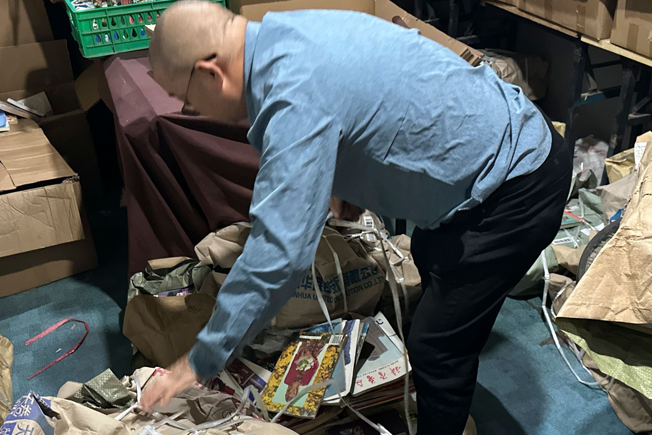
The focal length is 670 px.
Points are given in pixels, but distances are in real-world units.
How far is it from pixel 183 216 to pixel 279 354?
2.15 feet

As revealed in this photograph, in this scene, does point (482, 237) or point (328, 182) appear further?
point (482, 237)

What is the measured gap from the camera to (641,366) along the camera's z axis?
98 centimetres

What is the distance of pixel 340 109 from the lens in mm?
1200

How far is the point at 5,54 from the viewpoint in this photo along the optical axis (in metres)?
3.09

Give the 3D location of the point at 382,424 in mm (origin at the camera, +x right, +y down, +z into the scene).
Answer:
(160, 588, 1871)

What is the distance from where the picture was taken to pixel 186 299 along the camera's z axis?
194cm

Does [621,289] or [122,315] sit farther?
[122,315]

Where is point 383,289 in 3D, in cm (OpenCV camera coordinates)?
(17, 21, 197)

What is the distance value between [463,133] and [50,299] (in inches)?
74.1

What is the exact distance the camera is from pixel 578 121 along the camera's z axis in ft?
10.4

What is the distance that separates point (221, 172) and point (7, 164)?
3.30 ft

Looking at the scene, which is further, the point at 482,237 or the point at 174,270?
the point at 174,270

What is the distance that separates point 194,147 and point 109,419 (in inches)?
41.7

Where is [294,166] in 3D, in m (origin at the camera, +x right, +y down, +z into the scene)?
(-0.05, -0.08, 1.13)

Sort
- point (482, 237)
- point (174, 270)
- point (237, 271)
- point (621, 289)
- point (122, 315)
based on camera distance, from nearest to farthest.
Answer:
point (621, 289) → point (237, 271) → point (482, 237) → point (174, 270) → point (122, 315)

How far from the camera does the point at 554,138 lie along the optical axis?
1.47 meters

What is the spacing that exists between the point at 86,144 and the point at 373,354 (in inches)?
76.0

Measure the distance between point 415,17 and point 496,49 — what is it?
0.48m

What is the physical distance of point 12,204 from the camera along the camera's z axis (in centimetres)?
241

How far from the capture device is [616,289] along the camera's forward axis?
0.97 metres

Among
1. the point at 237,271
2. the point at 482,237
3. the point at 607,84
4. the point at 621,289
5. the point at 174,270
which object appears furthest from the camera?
the point at 607,84

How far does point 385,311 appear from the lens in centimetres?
205
